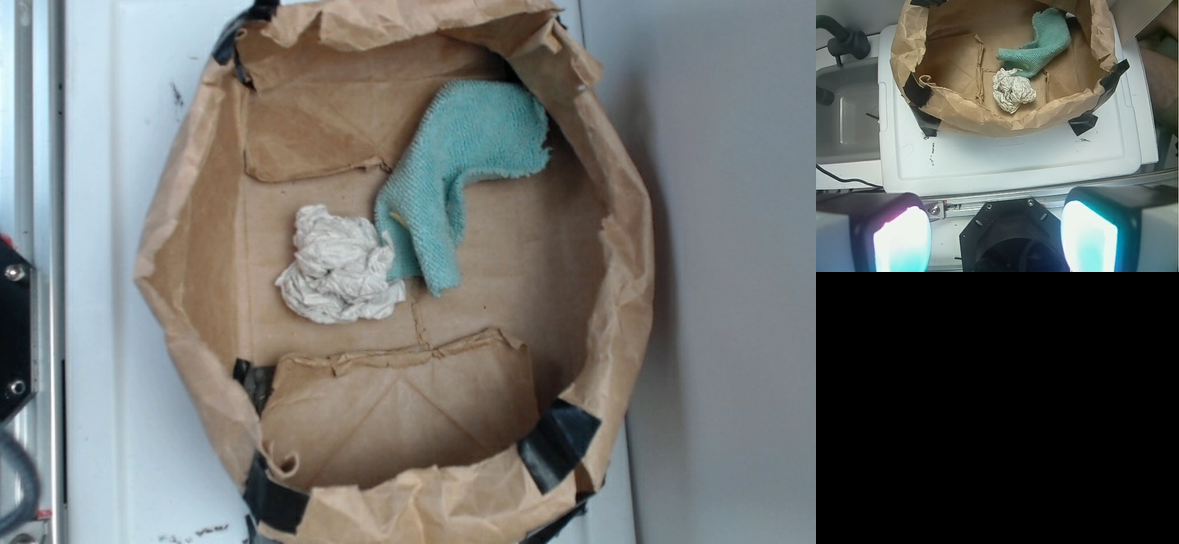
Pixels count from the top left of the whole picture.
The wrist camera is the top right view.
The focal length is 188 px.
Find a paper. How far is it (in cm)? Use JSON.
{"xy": [1012, 91], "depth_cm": 27.1}
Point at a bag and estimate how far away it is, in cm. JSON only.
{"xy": [962, 111], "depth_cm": 16.9}
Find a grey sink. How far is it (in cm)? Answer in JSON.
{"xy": [844, 114], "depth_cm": 36.6}
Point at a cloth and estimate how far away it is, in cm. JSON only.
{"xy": [1043, 39], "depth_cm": 28.0}
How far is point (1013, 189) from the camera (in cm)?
28.4
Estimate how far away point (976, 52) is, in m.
0.30
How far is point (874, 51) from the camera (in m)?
0.33
